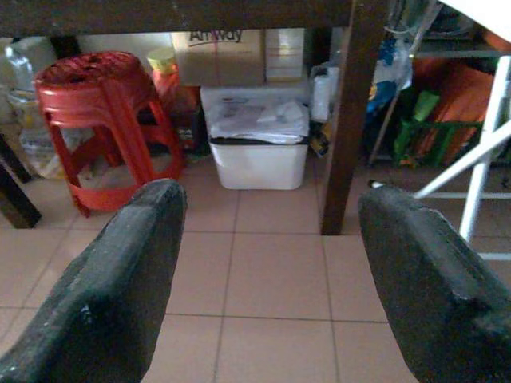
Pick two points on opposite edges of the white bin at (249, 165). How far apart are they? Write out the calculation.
True size ≈ 28.6 cm
Edges: (216, 164), (303, 167)
Size in pixels = √((303 − 216)² + (167 − 164)²) = 87 px
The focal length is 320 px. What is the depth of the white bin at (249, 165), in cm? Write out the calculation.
Distance from the camera = focal length × true size ÷ size in pixels = 320 × 28.6 ÷ 87 = 105.2 cm
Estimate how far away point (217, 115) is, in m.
1.039
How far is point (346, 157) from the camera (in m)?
0.779
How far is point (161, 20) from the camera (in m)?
0.581
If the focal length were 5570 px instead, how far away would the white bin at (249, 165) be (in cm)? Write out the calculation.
Distance from the camera = focal length × true size ÷ size in pixels = 5570 × 28.6 ÷ 87 = 1831.1 cm
